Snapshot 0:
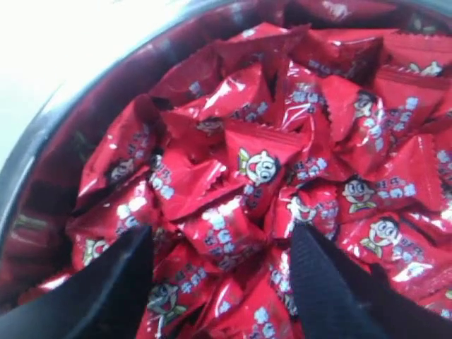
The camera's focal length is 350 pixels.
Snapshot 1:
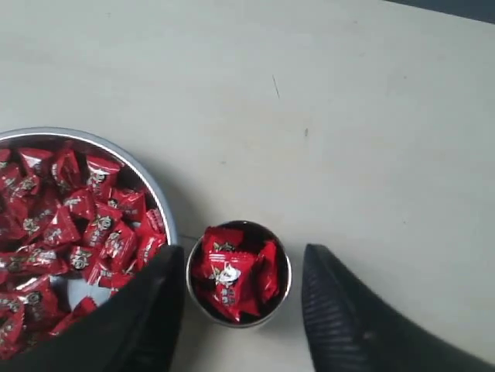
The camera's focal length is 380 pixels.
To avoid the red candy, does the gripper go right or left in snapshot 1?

Right.

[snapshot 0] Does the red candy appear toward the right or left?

Right.

